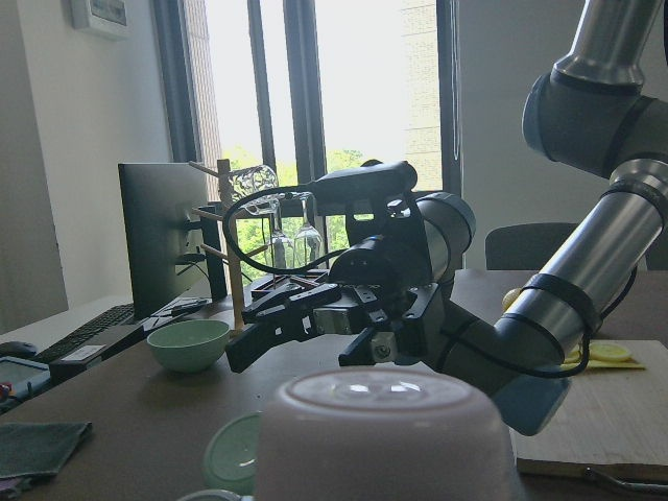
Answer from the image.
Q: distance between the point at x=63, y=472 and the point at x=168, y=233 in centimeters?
It comes to 69.8 centimetres.
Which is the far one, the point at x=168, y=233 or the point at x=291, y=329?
Farther: the point at x=168, y=233
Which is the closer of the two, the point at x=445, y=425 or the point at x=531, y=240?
That's the point at x=445, y=425.
